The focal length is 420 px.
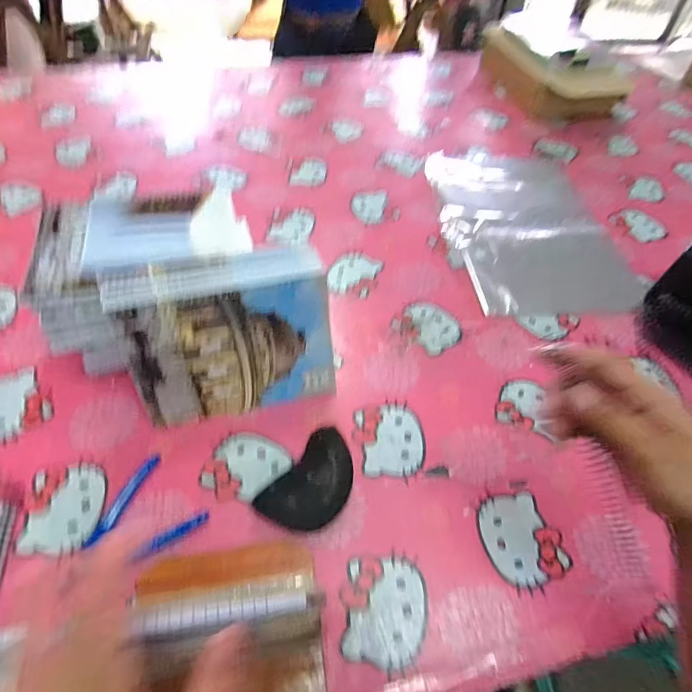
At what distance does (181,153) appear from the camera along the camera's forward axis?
0.78 metres

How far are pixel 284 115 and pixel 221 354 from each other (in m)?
0.65

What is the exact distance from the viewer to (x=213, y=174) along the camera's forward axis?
2.334 ft

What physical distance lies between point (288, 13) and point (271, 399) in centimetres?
158.4

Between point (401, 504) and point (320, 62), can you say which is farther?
point (320, 62)

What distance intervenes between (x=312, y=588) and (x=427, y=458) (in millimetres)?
165

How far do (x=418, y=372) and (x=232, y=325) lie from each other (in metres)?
0.23

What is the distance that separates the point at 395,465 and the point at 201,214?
34.8 cm

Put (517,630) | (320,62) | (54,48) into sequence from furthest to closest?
1. (54,48)
2. (320,62)
3. (517,630)

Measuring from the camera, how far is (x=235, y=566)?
0.37 m

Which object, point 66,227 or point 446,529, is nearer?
point 446,529

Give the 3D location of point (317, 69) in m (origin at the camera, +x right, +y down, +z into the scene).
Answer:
(-0.070, -0.667, 1.011)

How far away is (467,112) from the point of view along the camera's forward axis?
0.91m

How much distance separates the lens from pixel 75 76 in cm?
93.6

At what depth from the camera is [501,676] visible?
33.4cm

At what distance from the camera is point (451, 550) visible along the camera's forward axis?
387mm

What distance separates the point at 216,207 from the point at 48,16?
2.02 m

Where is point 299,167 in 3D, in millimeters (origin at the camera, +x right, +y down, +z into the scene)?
(-82, -318, 746)

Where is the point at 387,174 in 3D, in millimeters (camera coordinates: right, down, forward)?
(74, -305, 744)

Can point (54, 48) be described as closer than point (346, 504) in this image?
No

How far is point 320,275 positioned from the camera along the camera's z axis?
1.325 feet

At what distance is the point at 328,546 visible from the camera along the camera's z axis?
38.2 centimetres

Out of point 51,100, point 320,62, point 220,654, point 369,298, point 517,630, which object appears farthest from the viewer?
point 320,62
